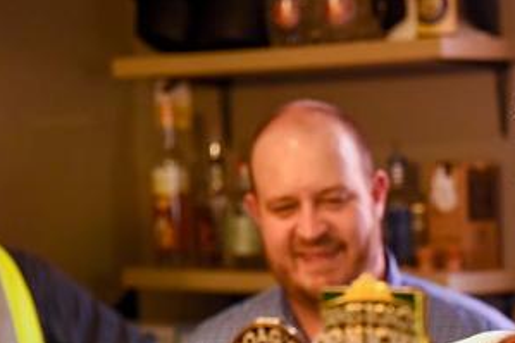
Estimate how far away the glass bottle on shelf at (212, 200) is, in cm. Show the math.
Edges: (212, 134), (211, 266)
Physical span: about 32.7 cm
Span in the image = sqrt((212 - 211)^2 + (266 - 134)^2) = 132 px
Focal length: about 1670 px
Distance from the camera = focal length * physical span / span in the image = 1670 * 32.7 / 132 = 413.7 cm
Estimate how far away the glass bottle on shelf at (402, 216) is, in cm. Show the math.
Edges: (403, 154), (403, 265)
Physical span: about 24.6 cm
Span in the image = 265 - 154 = 111 px
Distance from the camera = focal length * physical span / span in the image = 1670 * 24.6 / 111 = 370.1 cm
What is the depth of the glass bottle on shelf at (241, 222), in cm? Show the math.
Edges: (239, 161), (255, 268)
Physical span: about 26.1 cm
Span in the image = sqrt((255 - 239)^2 + (268 - 161)^2) = 108 px
Distance from the camera = focal length * physical span / span in the image = 1670 * 26.1 / 108 = 403.6 cm
